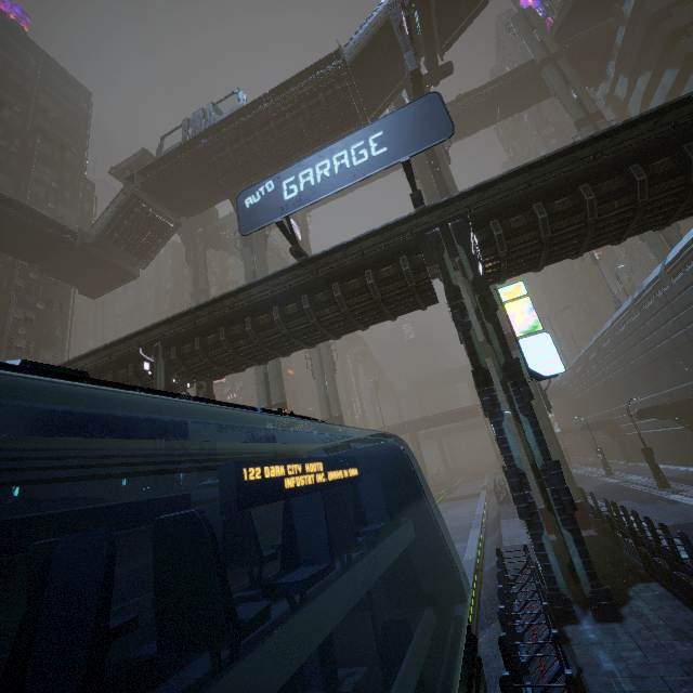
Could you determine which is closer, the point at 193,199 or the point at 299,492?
the point at 299,492

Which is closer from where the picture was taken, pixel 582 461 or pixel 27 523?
pixel 27 523

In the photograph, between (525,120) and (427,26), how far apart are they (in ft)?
206

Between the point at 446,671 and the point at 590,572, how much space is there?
726 cm

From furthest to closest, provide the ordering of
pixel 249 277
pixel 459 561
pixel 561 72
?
1. pixel 561 72
2. pixel 249 277
3. pixel 459 561

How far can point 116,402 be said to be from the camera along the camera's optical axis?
229cm

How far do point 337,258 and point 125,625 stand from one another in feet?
39.5

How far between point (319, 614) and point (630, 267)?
6994 centimetres

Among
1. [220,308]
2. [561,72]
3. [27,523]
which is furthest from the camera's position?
[561,72]

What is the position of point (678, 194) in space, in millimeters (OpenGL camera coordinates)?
(9877, 4528, -10312)

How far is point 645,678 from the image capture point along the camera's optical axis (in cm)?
623

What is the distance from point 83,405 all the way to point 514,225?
12.3 metres

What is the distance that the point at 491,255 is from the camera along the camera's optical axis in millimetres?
11766

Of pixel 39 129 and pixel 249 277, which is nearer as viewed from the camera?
pixel 249 277

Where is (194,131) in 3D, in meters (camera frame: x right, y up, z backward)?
(-11.74, 16.59, -26.75)

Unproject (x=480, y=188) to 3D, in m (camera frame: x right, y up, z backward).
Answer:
(4.33, 5.10, -11.21)

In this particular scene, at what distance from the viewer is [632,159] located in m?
10.3

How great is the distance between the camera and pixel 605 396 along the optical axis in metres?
40.3

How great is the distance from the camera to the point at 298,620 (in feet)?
6.68

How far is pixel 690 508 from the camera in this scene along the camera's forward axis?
1625 cm

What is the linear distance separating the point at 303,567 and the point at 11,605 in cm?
629

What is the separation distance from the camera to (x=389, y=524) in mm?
4754

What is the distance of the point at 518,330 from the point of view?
1077cm
